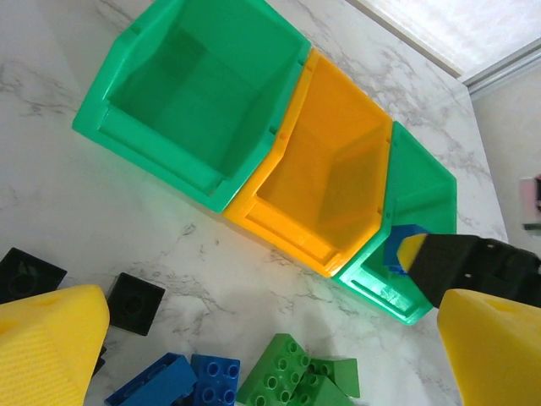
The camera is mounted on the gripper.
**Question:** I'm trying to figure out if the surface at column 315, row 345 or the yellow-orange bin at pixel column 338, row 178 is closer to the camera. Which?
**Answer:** surface at column 315, row 345

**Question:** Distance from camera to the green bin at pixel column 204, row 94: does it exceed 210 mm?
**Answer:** yes

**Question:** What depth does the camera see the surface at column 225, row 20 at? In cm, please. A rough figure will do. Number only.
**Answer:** 31

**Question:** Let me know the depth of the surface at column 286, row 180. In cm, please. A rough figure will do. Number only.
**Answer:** 35

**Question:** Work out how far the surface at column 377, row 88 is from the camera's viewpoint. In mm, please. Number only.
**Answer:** 518

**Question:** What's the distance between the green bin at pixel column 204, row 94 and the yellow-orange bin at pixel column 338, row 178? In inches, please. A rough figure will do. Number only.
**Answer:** 7

